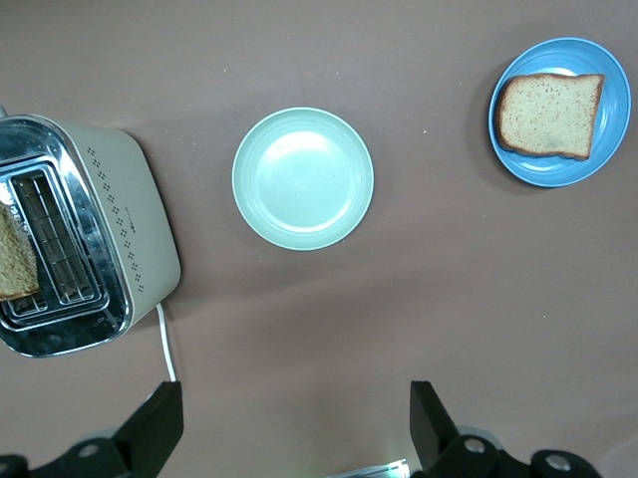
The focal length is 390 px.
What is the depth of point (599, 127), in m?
0.549
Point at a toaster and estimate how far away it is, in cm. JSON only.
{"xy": [78, 189], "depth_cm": 38.3}
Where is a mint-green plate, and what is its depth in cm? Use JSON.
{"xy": [302, 168], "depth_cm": 55.6}
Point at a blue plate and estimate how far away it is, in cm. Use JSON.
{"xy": [559, 55], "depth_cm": 53.1}
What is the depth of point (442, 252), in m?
0.589
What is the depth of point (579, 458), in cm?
9.5
